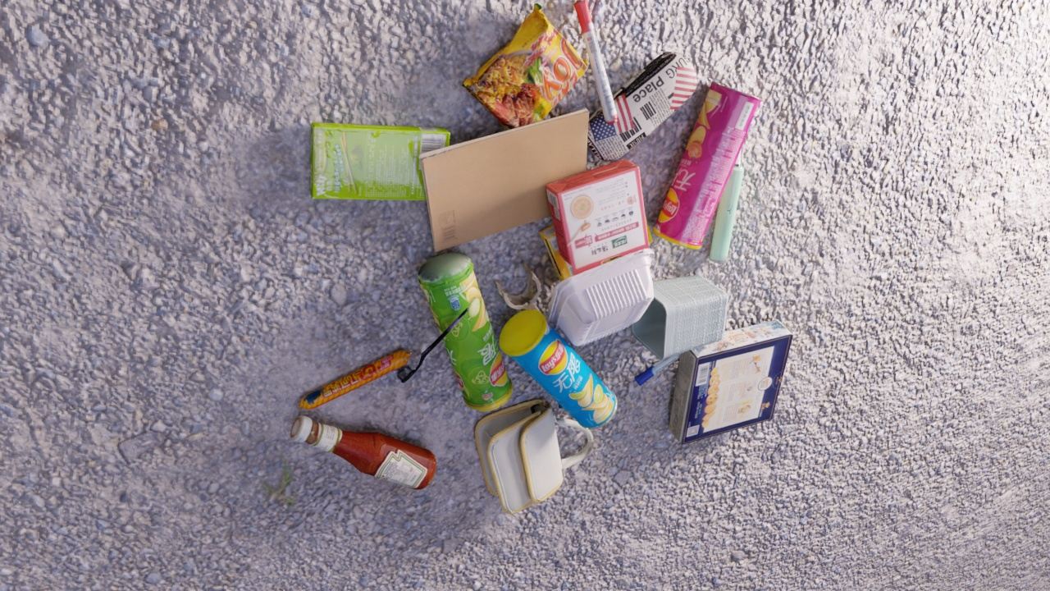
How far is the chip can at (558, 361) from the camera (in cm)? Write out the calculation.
Edges: (509, 319), (610, 420)
Physical size across the line of sight ≈ 19.9 cm
Size in the image = √((610 - 509)² + (420 - 319)²) = 143 px
Focal length ≈ 750 px
Distance from the camera = focal length × physical size / size in the image = 750 × 19.9 / 143 = 104.4 cm
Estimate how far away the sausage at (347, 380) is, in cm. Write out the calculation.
Edges: (298, 406), (410, 353)
Physical size across the line of sight ≈ 16.3 cm
Size in the image = √((410 - 298)² + (406 - 353)²) = 124 px
Distance from the camera = focal length × physical size / size in the image = 750 × 16.3 / 124 = 98.6 cm
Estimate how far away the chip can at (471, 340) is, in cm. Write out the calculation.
Edges: (439, 254), (492, 410)
Physical size across the line of sight ≈ 21.7 cm
Size in the image = √((492 - 439)² + (410 - 254)²) = 165 px
Distance from the camera = focal length × physical size / size in the image = 750 × 21.7 / 165 = 98.6 cm
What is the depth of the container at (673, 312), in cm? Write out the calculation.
Edges: (631, 326), (724, 326)
Physical size across the line of sight ≈ 13.5 cm
Size in the image = 724 - 631 = 93 px
Distance from the camera = focal length × physical size / size in the image = 750 × 13.5 / 93 = 108.9 cm
